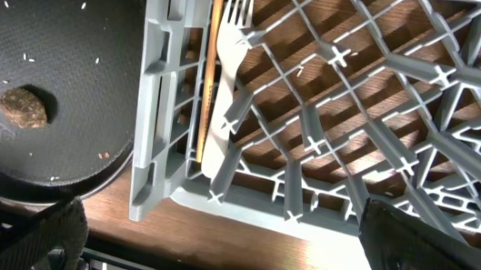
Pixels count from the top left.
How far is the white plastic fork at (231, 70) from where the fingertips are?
The Euclidean distance from the gripper fingertips to the white plastic fork at (231, 70) is 6.3 in.
